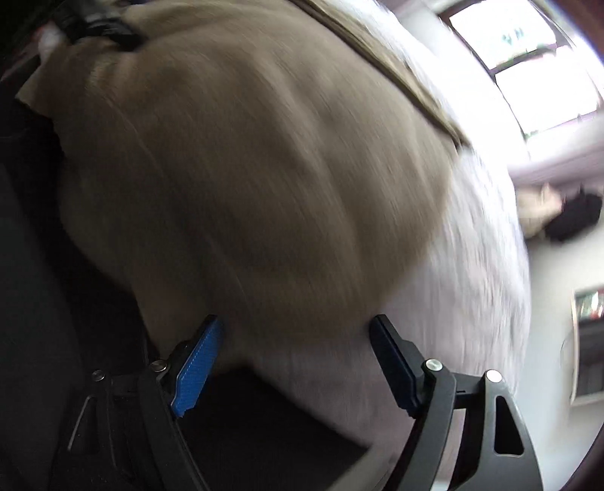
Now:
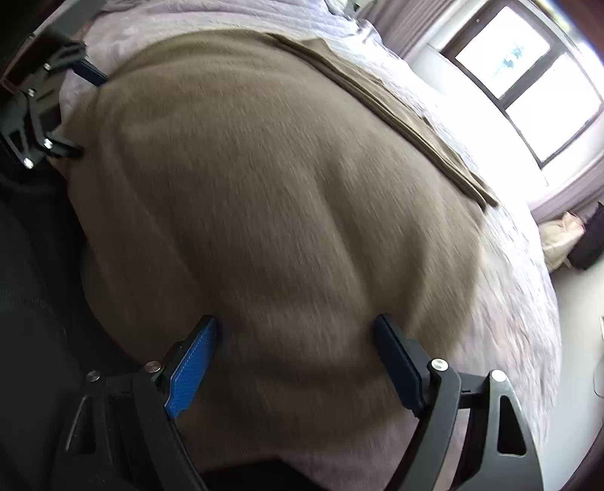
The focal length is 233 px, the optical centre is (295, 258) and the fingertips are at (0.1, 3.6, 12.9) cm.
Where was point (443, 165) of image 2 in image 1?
[420, 102]
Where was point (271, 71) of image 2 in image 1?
[259, 8]
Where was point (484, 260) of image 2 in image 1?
[456, 197]
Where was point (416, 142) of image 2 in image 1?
[394, 78]
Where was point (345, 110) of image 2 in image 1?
[325, 41]
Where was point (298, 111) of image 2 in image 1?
[279, 36]
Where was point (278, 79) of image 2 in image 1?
[265, 13]
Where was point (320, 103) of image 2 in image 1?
[302, 33]
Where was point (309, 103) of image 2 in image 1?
[291, 31]
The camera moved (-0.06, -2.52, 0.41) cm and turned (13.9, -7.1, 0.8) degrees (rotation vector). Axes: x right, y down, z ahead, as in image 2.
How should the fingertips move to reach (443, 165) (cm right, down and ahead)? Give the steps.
In image 1: (420, 102)
Lens distortion: too large to triangulate
Estimated depth ~ 20.9 cm
Right of the camera ~ 16.7 cm
Down from the camera ~ -10.4 cm
Offset = (right, down, depth) - fingertips = (16.7, -10.4, 20.9) - (0.1, 3.6, 12.9) = (16.6, -14.0, 8.0) cm
Between the fingers? no
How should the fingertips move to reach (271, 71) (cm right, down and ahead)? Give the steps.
In image 1: (259, 8)
Lens distortion: too large to triangulate
Estimated depth ~ 16.2 cm
Right of the camera ~ -2.2 cm
Down from the camera ~ -17.0 cm
Offset = (right, down, depth) - fingertips = (-2.2, -17.0, 16.2) - (0.1, 3.6, 12.9) = (-2.3, -20.6, 3.3) cm
Between the fingers? no
